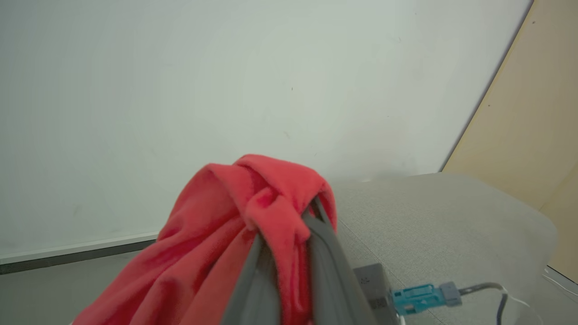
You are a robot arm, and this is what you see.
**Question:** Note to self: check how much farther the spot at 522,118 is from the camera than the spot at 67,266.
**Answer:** 18.4 inches

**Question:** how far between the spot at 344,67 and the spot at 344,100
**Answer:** 5.0 inches

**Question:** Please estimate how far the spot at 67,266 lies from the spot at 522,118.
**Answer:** 81.8 inches

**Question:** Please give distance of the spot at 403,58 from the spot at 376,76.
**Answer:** 6.3 inches

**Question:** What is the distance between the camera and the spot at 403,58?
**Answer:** 36.7 inches

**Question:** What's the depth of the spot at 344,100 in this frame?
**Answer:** 35.0 inches

